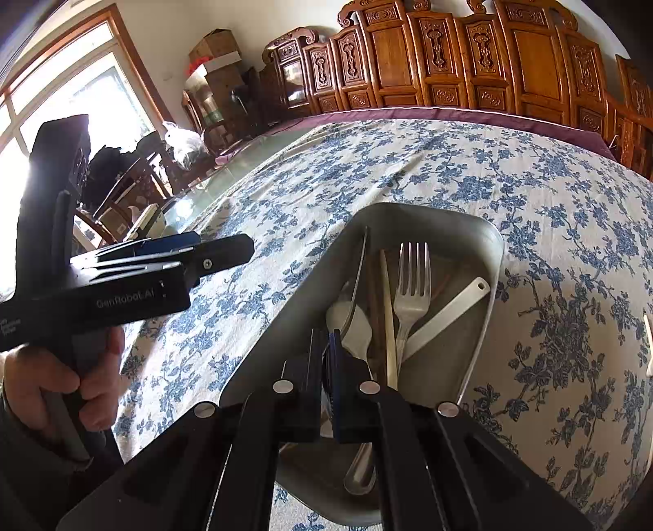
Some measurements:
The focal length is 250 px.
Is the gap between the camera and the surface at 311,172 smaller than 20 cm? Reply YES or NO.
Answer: NO
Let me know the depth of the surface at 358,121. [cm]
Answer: ~56.7 cm
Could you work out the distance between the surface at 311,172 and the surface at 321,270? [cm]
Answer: ~31.1 cm
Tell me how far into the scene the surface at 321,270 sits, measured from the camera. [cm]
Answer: ~18.7 cm
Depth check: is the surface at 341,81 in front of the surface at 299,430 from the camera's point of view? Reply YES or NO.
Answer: NO
